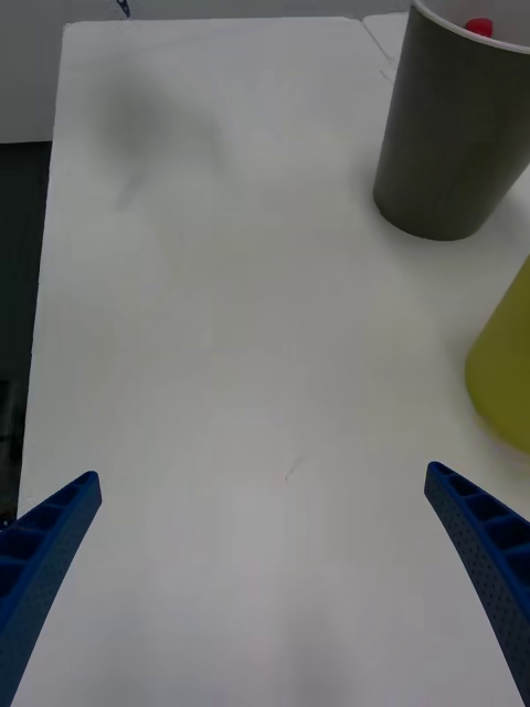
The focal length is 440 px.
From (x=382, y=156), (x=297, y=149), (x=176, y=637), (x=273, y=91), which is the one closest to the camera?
(x=176, y=637)

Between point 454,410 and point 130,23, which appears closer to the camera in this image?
point 454,410

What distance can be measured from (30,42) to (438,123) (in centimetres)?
139.4

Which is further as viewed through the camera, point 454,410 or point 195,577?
point 454,410

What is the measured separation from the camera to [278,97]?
71.4 centimetres

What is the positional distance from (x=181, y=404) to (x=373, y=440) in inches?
7.01

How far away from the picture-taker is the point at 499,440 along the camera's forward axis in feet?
1.346

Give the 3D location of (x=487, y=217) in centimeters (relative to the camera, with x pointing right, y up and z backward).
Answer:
(28.9, 17.8, -54.8)

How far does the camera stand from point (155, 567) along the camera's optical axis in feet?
1.038

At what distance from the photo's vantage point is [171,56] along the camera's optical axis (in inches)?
29.60

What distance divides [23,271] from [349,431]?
1.392 metres

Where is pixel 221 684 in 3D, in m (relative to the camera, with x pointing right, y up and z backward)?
(-0.026, -0.218, -0.285)

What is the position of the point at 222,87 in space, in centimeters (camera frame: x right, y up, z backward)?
(-6.3, 44.6, -71.2)

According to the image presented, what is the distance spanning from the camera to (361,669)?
302 millimetres

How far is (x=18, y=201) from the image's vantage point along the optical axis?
5.055 ft

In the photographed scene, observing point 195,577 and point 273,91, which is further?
point 273,91

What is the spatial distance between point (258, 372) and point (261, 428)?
0.188 feet

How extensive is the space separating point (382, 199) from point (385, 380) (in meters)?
0.263

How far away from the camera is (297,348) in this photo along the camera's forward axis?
0.443 meters

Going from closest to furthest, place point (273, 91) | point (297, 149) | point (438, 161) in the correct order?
point (438, 161) → point (297, 149) → point (273, 91)

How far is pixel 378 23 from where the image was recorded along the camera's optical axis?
2.930 ft

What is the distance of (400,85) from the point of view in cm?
45.6

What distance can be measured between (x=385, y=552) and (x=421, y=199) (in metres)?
0.393
